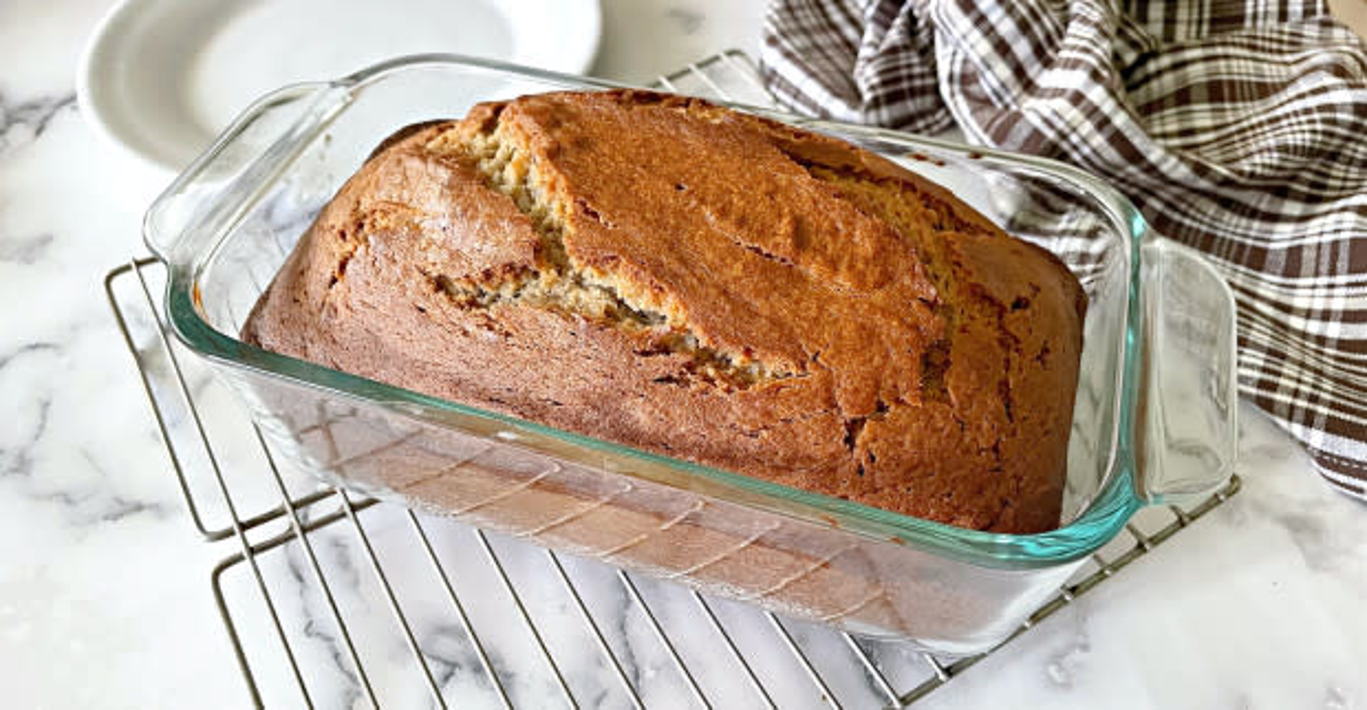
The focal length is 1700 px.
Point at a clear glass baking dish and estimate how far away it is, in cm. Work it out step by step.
Position in the image: (664, 497)
Endpoints: (170, 285), (1229, 470)
Size in pixels = √((1229 − 170)² + (470 − 285)²) = 1075 px
True size ≈ 25.5 cm
Distance from the camera = focal length × true size ÷ size in pixels = 1700 × 25.5 ÷ 1075 = 40.3 cm
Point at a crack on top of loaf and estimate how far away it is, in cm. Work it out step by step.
Position in the image: (576, 278)
Endpoints: (426, 146), (757, 384)
Size in pixels = √((757 − 426)² + (384 − 146)²) = 408 px
True size ≈ 9.5 cm
Distance from the camera = focal length × true size ÷ size in pixels = 1700 × 9.5 ÷ 408 = 39.6 cm
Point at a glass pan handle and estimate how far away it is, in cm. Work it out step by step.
Position in the image: (1185, 378)
Endpoints: (1180, 245), (1187, 501)
Size in pixels = √((1187 − 1180)² + (501 − 245)²) = 256 px
True size ≈ 6.3 cm
Distance from the camera = focal length × true size ÷ size in pixels = 1700 × 6.3 ÷ 256 = 41.8 cm
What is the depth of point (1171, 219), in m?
0.532
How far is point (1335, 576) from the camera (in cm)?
45.3
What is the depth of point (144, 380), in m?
0.476
